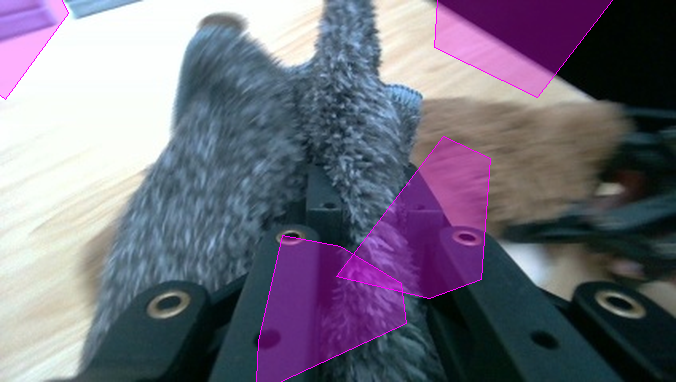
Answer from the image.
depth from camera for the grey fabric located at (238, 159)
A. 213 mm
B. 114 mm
B

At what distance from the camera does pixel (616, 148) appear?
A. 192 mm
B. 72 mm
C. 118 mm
A

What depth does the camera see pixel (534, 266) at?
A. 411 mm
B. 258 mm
B

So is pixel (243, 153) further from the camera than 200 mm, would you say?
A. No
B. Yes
A

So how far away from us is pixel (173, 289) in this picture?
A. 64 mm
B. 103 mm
A

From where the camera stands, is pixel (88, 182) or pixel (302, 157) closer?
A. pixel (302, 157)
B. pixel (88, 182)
A

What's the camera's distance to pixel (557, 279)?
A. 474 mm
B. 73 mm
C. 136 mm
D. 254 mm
D

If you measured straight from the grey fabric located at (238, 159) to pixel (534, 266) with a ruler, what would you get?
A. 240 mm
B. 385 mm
A

